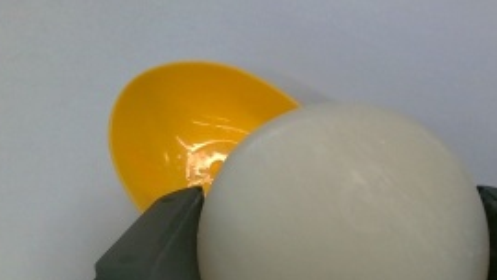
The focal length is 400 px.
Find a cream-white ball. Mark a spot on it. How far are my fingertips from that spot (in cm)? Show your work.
Where the fingertips would meet: pixel (334, 218), depth ≈ 11.2 cm
Cream-white ball: pixel (343, 247), depth ≈ 7.9 cm
Ahead = object depth − fingertip depth = 7.9 − 11.2 = -3.3 cm
Right of the fingertips ≈ -0.1 cm
Down from the fingertips ≈ 0.3 cm
Straight-line distance = √(ahead² + right² + down²) = √((-3.3)² + (-0.1)² + 0.3²) = 3.3 cm
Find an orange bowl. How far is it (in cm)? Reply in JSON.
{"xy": [190, 128], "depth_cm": 19.5}
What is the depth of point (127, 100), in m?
0.182
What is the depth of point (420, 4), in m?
0.253
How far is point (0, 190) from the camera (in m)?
0.240
